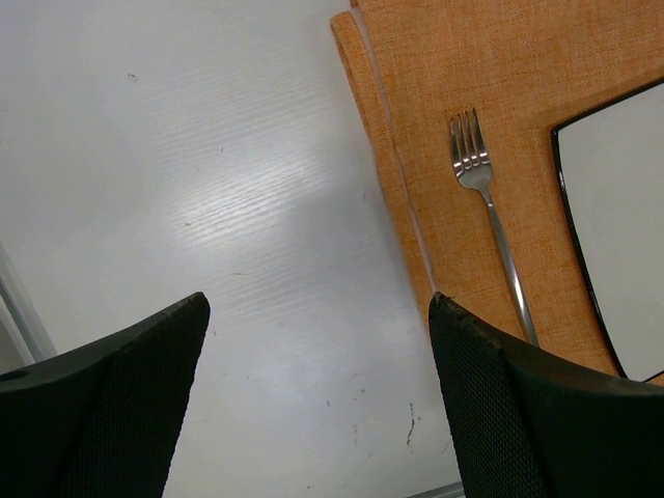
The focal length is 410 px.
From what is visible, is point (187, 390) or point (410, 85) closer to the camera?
point (187, 390)

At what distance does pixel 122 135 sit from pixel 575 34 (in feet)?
1.107

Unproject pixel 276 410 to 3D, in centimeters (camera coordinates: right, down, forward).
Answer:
(-4.8, 13.7, 35.2)

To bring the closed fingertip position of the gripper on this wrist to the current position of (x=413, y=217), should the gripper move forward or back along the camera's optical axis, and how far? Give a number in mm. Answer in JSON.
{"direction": "forward", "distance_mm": 152}

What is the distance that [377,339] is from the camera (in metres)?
0.339

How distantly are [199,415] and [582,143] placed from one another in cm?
37.1

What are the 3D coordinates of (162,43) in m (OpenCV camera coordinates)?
(-0.124, -0.154, 0.296)

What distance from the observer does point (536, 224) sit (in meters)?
0.309

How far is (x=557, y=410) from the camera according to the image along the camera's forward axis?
6.4 centimetres

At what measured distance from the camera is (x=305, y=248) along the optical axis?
1.063ft

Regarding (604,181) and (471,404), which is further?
(604,181)

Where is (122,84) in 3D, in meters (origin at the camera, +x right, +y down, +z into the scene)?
(-0.156, -0.126, 0.302)

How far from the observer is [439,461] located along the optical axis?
362 mm

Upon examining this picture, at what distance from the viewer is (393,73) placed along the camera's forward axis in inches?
10.77

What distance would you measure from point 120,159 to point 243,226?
0.107m

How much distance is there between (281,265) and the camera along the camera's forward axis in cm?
32.7

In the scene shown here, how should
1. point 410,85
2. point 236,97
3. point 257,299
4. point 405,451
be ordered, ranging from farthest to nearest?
point 405,451 → point 257,299 → point 236,97 → point 410,85

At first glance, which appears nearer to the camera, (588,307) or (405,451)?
(588,307)

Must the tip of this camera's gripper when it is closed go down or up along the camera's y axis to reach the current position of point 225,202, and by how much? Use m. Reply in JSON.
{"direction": "up", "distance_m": 0.056}

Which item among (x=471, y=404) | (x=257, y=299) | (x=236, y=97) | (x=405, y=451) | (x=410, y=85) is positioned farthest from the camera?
(x=405, y=451)

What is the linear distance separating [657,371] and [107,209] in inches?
17.68

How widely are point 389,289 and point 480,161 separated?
120mm

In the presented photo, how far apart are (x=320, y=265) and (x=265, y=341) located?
0.080 metres

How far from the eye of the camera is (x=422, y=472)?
0.364 m

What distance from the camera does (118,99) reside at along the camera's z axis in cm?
30.4

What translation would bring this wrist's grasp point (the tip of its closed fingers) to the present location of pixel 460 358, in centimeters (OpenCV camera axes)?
(4.1, 1.2, -3.8)

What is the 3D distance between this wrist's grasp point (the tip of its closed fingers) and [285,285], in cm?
18.4
